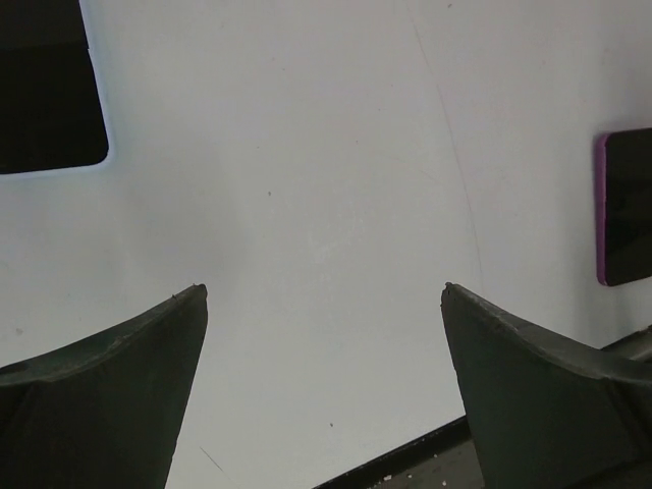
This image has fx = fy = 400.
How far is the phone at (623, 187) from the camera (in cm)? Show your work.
True size: about 14.6 cm
Edge pixels: (623, 131), (623, 283)
Size in pixels = 283 - 131 = 152 px
Depth = focal length * true size / size in pixels = 400 * 14.6 / 152 = 38.4 cm
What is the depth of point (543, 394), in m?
0.08
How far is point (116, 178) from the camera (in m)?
0.25
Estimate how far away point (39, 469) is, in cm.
6.5
